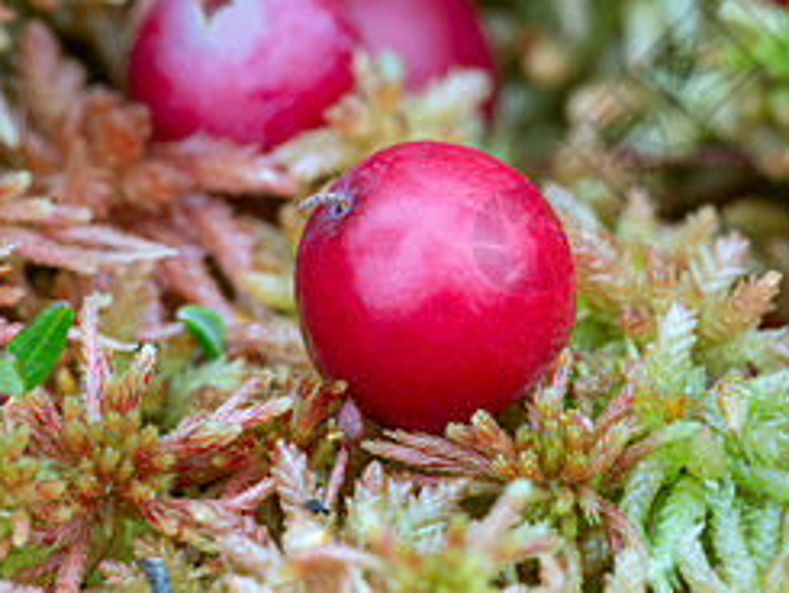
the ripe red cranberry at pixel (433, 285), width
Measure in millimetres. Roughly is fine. 12 millimetres
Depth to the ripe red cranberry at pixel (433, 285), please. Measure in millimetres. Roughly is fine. 92 millimetres
